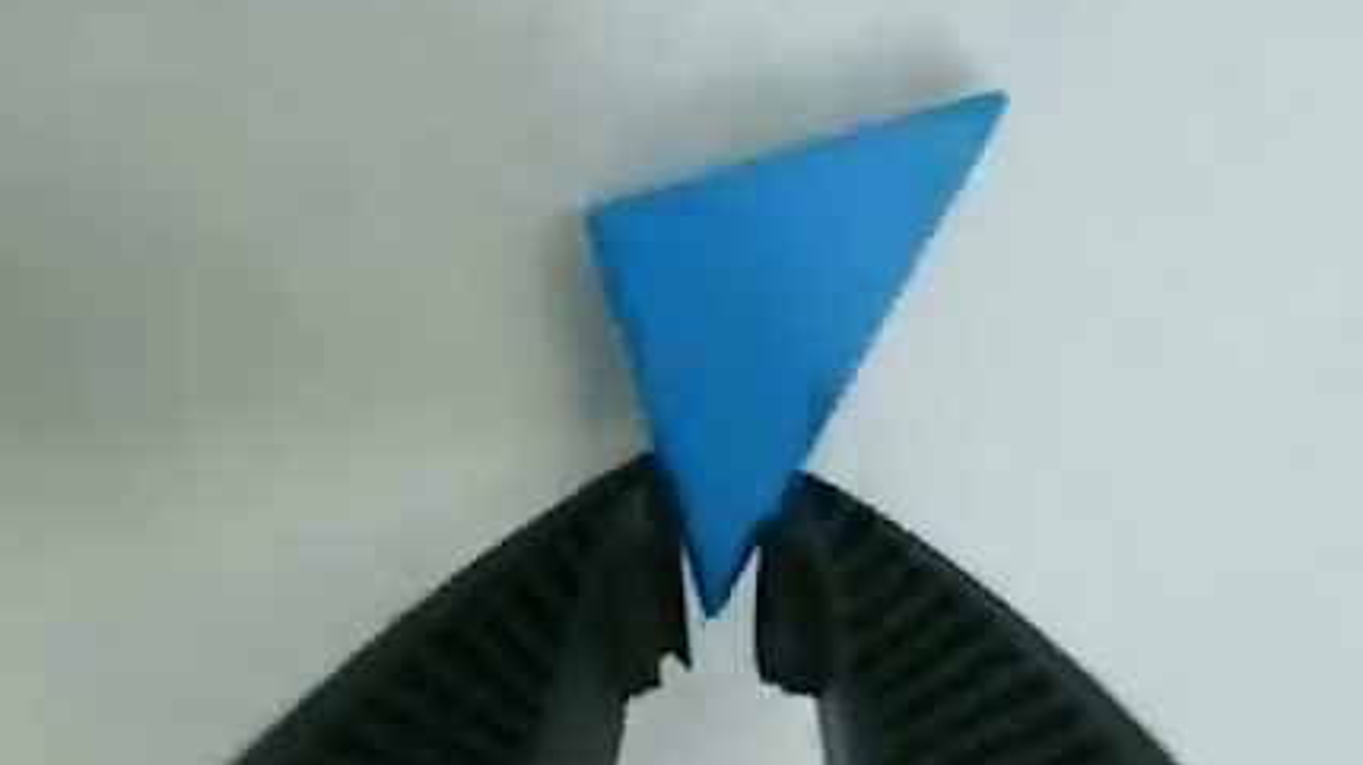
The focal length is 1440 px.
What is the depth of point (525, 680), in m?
0.102
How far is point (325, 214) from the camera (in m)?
0.129
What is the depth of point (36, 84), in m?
0.125
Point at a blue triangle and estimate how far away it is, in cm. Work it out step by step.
Position in the image: (751, 277)
Endpoints: (594, 207), (859, 357)
Span in pixels = sqrt((859 - 594)^2 + (357 - 207)^2) = 305 px
Physical span ≈ 2.6 cm
Distance from the camera = focal length * physical span / span in pixels = 1440 * 2.6 / 305 = 12.3 cm
